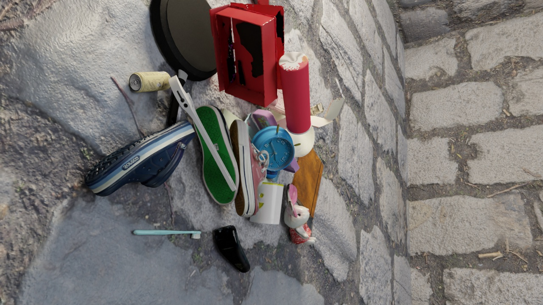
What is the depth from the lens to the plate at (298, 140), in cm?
121.3
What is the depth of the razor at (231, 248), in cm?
93.8
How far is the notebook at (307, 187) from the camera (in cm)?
137.5
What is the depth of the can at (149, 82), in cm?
77.3
